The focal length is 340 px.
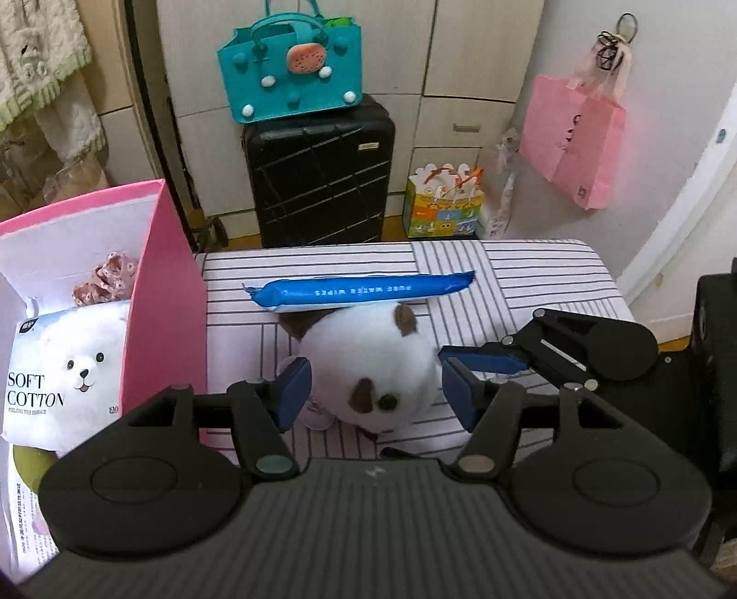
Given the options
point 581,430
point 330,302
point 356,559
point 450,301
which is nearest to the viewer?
point 356,559

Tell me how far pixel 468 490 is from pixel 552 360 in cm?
13.9

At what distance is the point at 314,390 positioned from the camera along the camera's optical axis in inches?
6.90

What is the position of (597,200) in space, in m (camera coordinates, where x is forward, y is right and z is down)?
(0.675, 0.535, -0.198)

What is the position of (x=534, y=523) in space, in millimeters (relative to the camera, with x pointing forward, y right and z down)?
(39, 25, 37)

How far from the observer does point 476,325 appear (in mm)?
266

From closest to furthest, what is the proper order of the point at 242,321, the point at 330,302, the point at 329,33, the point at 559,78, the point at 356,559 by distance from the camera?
1. the point at 356,559
2. the point at 330,302
3. the point at 242,321
4. the point at 329,33
5. the point at 559,78

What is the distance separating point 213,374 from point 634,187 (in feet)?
2.779

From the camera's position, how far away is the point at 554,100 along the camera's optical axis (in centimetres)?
70.8

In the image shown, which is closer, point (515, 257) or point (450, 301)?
point (450, 301)

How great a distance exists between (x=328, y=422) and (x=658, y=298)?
981mm

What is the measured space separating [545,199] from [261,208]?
815mm

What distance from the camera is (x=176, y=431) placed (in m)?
0.065

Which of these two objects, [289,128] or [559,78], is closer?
[289,128]

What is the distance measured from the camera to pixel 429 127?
101.2cm

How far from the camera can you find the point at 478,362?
0.195 meters

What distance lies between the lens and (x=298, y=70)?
59.1 cm

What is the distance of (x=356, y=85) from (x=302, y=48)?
16.9 centimetres

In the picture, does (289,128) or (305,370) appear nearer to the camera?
(305,370)

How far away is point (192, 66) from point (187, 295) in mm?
799

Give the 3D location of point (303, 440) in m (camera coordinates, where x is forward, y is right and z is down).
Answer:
(0.198, -0.044, 0.099)

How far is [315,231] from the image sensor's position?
923 mm

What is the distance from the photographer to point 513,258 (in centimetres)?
31.7
